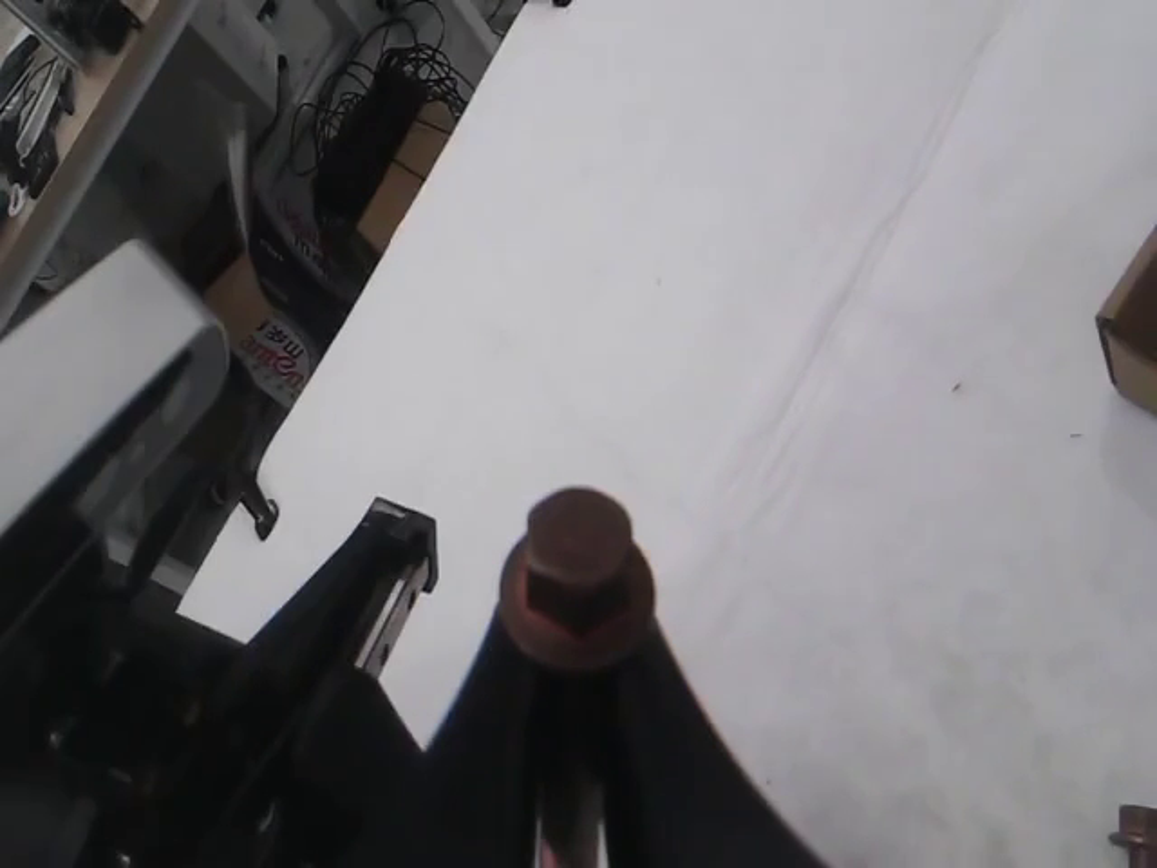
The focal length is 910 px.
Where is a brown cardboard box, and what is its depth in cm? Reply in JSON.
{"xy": [427, 136], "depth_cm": 173.3}
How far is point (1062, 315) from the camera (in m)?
0.361
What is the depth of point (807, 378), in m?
0.413
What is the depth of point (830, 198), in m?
0.448
